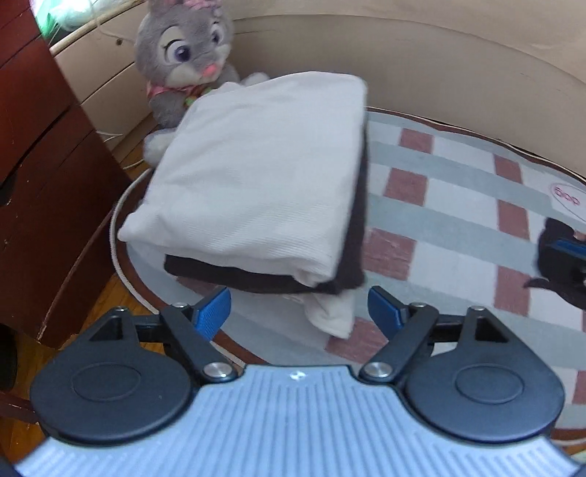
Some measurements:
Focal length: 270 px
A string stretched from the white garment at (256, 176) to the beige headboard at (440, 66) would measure 17 inches.
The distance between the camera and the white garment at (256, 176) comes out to 12 inches.
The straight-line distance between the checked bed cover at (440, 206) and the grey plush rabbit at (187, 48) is 20 inches.
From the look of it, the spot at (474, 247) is 13 inches from the camera.
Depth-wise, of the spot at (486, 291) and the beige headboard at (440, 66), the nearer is the spot at (486, 291).
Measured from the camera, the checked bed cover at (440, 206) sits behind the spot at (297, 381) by 12 inches.
